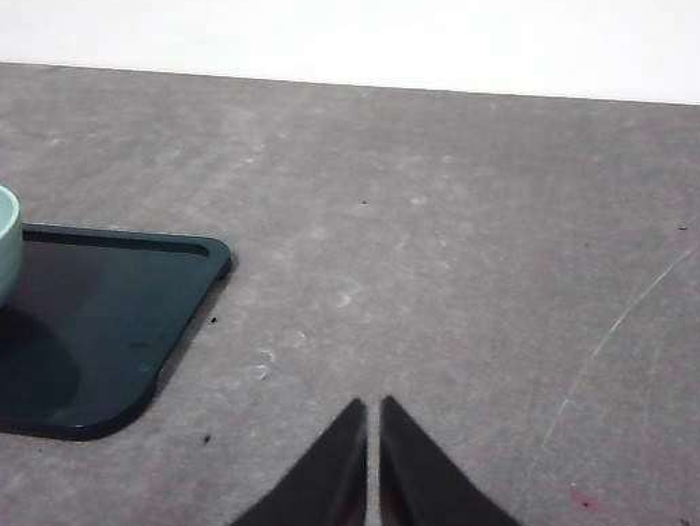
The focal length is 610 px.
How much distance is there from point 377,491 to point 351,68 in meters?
0.55

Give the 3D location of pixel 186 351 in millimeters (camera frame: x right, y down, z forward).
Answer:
(-84, 46, 318)

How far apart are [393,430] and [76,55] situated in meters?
0.78

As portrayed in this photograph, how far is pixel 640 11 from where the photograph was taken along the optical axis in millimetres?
615

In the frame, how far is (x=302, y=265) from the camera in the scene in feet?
1.27

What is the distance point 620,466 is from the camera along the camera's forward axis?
25.4 cm

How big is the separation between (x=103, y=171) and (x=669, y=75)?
566mm

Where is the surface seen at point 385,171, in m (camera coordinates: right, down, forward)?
(0.029, -0.075, 0.507)

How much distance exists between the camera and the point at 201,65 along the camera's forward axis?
2.400 feet

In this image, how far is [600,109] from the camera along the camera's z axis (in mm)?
638

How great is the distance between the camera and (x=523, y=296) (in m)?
0.36

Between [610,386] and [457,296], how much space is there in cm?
9.8

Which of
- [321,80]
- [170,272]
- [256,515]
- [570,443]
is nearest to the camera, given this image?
[256,515]

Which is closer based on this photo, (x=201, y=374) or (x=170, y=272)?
(x=201, y=374)

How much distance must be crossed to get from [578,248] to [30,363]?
0.33 m

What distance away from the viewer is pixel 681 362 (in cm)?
30.8

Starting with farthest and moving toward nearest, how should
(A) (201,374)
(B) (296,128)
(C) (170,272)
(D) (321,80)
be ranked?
(D) (321,80) > (B) (296,128) > (C) (170,272) > (A) (201,374)

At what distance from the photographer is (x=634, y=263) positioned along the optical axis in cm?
38.8

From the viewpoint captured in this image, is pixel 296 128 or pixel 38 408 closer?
pixel 38 408

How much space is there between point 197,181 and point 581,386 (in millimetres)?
329

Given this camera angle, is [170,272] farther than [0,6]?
No

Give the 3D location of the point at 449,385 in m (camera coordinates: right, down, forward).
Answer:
(0.048, 0.059, 0.295)

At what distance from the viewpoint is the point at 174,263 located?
38.3 cm
